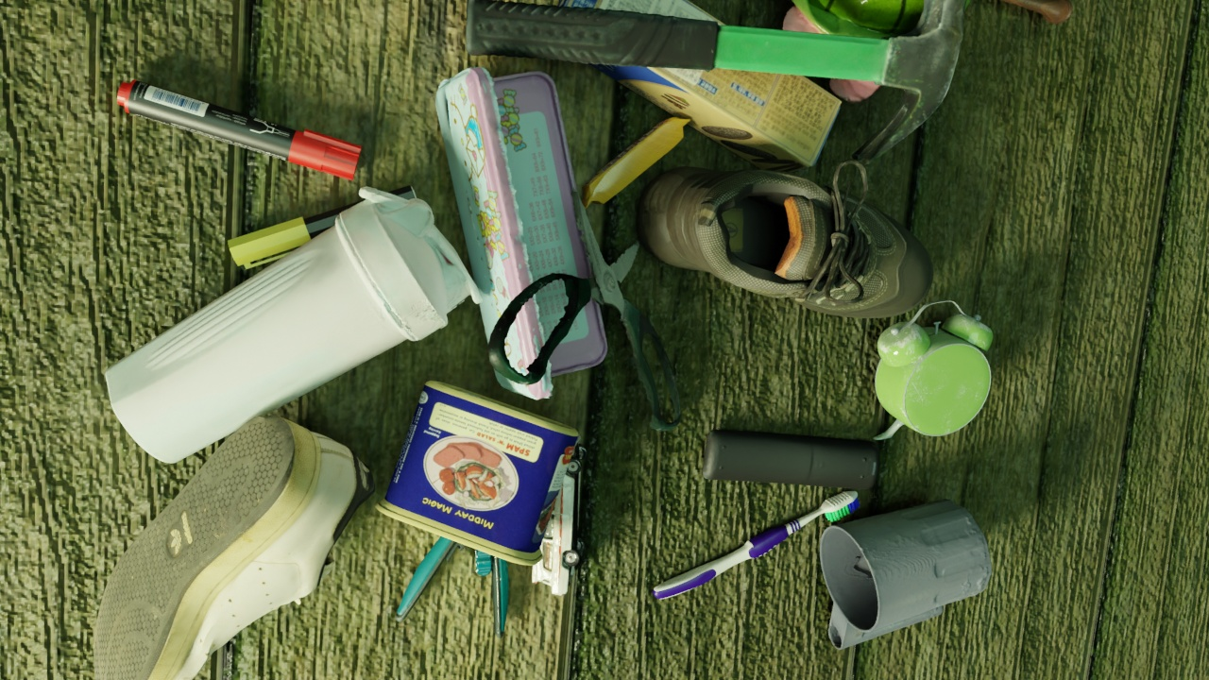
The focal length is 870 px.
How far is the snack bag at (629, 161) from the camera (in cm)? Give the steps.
Edge pixels: (582, 204), (687, 118)
Real span across the line of sight ≈ 9.7 cm
Apparent span = √((687 - 582)² + (204 - 118)²) = 136 px
Depth = focal length × real span / apparent span = 870 × 9.7 / 136 = 62.1 cm
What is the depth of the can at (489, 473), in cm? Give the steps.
Edge pixels: (406, 436), (560, 493)
Real span across the line of sight ≈ 11.1 cm
Apparent span = √((560 - 406)² + (493 - 436)²) = 164 px
Depth = focal length × real span / apparent span = 870 × 11.1 / 164 = 58.9 cm
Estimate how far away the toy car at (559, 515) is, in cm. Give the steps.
Edge pixels: (581, 447), (539, 583)
Real span across the line of sight ≈ 10.5 cm
Apparent span = √((581 - 539)² + (583 - 447)²) = 142 px
Depth = focal length × real span / apparent span = 870 × 10.5 / 142 = 64.3 cm
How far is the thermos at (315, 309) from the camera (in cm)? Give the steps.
Edge pixels: (135, 441), (438, 228)
Real span across the line of sight ≈ 23.4 cm
Apparent span = √((438 - 135)² + (441 - 228)²) = 370 px
Depth = focal length × real span / apparent span = 870 × 23.4 / 370 = 55.0 cm
